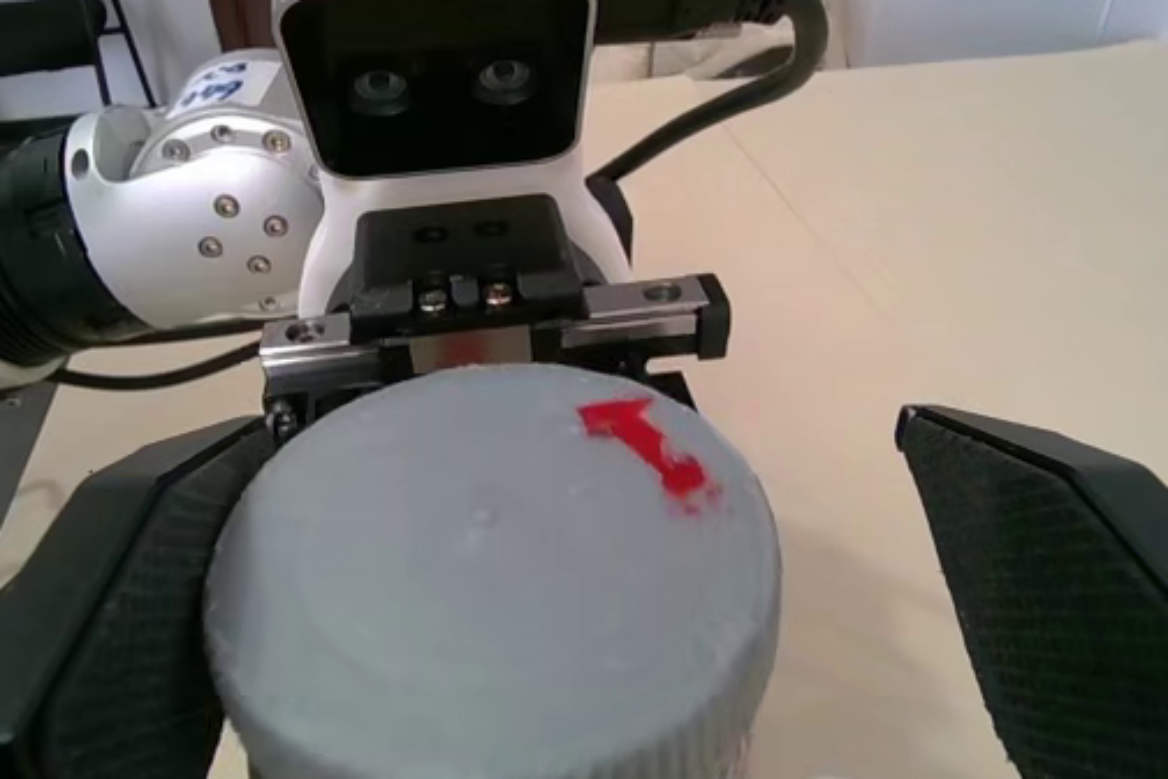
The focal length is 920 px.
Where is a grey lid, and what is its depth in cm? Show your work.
Pixel: (494, 634)
Edges: (207, 613), (777, 613)
Size in pixels = 777 - 207 = 570 px
Real size ≈ 4.5 cm
Depth = focal length * real size / size in pixels = 920 * 4.5 / 570 = 7.3 cm
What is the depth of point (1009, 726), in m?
0.082
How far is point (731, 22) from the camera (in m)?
0.141
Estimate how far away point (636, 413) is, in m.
0.084
